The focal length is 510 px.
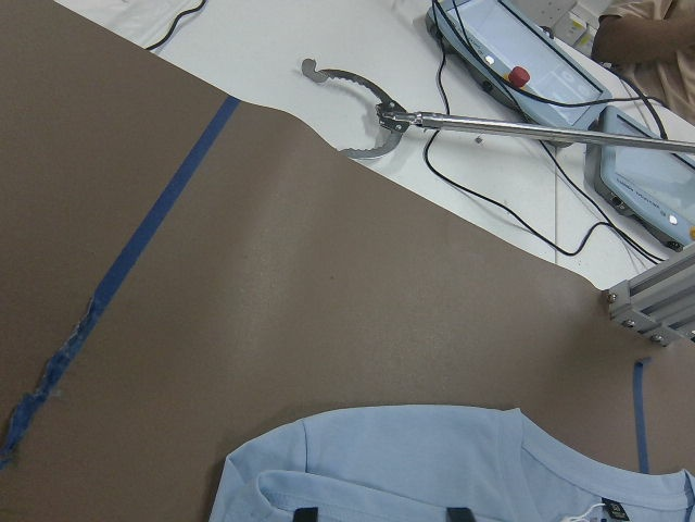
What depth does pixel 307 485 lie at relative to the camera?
0.28m

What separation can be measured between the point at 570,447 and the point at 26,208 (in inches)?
15.26

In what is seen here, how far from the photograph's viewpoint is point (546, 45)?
0.85m

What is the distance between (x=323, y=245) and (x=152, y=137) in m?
0.14

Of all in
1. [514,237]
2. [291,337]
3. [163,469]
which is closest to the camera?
[163,469]

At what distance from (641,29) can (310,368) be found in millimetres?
1110

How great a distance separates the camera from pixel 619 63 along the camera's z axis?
1.11 m

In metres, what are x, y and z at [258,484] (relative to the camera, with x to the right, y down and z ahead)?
(-0.047, 0.116, 0.265)

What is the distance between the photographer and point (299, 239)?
1.163 feet

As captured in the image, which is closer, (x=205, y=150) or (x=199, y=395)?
(x=199, y=395)

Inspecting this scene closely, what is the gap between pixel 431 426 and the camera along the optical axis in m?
0.33

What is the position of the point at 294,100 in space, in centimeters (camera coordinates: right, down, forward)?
(-6.1, -18.7, 57.8)

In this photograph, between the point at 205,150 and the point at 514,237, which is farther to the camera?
the point at 514,237

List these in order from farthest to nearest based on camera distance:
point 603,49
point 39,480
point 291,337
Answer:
1. point 603,49
2. point 291,337
3. point 39,480

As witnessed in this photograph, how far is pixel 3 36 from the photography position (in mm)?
337

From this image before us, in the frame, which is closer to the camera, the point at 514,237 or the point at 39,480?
the point at 39,480

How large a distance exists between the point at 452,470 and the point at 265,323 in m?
0.15

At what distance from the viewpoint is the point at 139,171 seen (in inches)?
12.96

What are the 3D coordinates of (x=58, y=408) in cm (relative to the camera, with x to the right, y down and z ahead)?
(-14.1, 7.0, 24.5)

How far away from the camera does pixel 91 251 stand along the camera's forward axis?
0.29 m

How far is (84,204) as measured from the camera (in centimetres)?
30.2

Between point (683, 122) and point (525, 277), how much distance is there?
83.4 centimetres

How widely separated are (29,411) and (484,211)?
0.52 metres
